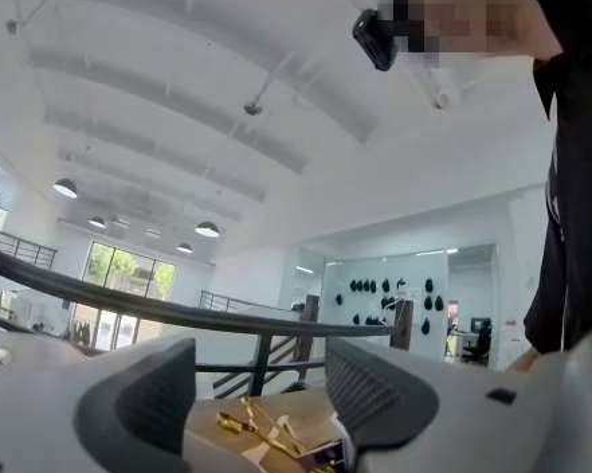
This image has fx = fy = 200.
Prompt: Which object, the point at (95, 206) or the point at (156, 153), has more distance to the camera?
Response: the point at (95, 206)

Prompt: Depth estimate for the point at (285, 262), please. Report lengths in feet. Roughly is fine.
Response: approx. 14 feet

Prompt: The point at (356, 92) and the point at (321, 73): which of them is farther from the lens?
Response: the point at (356, 92)

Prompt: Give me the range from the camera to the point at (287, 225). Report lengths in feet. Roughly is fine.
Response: approx. 13 feet

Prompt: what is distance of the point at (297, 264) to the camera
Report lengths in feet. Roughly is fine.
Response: approx. 14 feet

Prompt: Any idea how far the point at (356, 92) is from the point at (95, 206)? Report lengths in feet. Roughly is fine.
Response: approx. 24 feet

